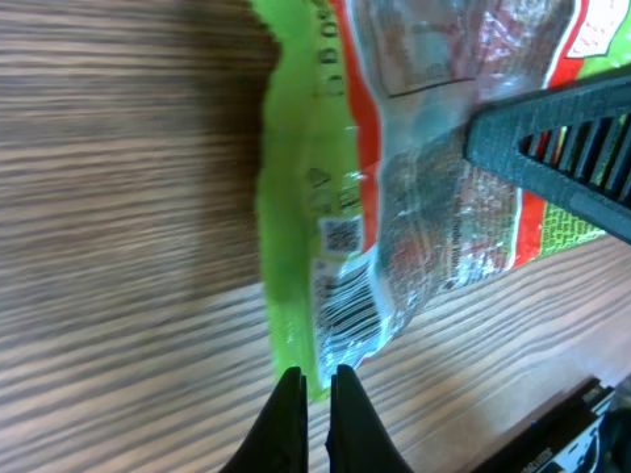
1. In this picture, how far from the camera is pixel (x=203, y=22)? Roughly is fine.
10 centimeters.
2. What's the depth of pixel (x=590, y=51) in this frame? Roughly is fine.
13 centimeters.
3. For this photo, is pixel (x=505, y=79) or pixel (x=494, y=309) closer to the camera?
Pixel (x=505, y=79).
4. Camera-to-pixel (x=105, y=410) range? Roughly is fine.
12 centimeters.
